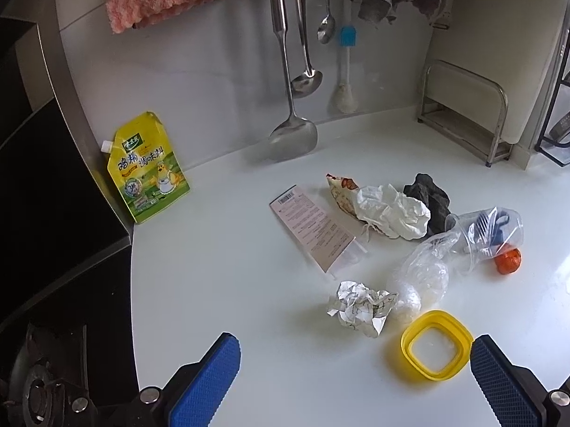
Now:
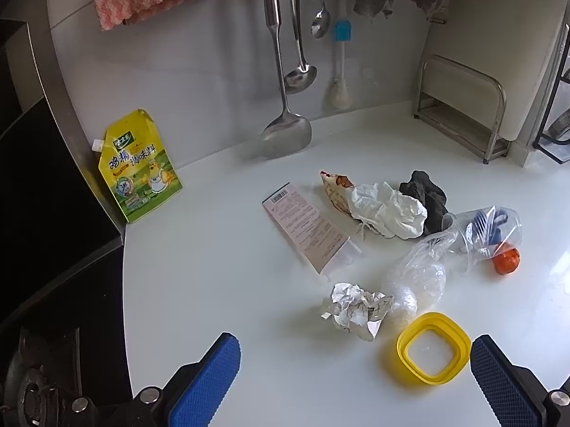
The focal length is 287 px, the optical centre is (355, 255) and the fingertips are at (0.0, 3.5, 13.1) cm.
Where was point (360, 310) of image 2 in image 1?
[365, 307]
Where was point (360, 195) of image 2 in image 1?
[365, 197]
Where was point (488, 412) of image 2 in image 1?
[489, 411]
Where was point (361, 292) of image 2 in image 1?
[366, 290]
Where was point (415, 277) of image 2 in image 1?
[419, 275]
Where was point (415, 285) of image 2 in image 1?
[419, 283]
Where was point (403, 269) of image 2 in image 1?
[408, 267]
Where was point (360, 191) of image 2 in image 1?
[365, 193]
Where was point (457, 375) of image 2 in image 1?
[460, 371]
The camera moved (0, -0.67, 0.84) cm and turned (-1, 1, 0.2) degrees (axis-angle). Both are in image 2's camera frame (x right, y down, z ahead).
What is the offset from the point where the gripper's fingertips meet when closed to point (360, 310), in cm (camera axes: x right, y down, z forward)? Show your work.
In image 1: (365, 307)
Lens distortion: small
Corrected for the turn = (365, 307) rotated by (1, -1, -0.2) degrees = (360, 302)
Shift in y = 302 - 310 = -8 px, too small to triangulate
Depth by eye ≈ 27.4 cm
Right of the camera = (x - centre x) * depth / focal length = (360 - 355) * 27.4 / 287 = 0.5 cm
Down from the camera = (y - centre y) * depth / focal length = (310 - 255) * 27.4 / 287 = 5.3 cm
Offset = (right, down, depth) - fingertips = (0.5, 5.3, 27.4) - (0.0, 3.5, 13.1) = (0.5, 1.8, 14.3) cm
Between the fingers? no
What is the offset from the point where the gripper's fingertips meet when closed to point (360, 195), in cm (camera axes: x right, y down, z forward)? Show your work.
In image 1: (365, 197)
Lens distortion: small
Corrected for the turn = (365, 197) rotated by (1, -1, -0.2) degrees = (360, 192)
Shift in y = 192 - 195 = -3 px, too small to triangulate
Depth by eye ≈ 37.1 cm
Right of the camera ≈ 0.6 cm
Down from the camera ≈ -7.9 cm
Offset = (right, down, depth) - fingertips = (0.6, -7.9, 37.1) - (0.0, 3.5, 13.1) = (0.6, -11.4, 24.0) cm
Between the fingers? no
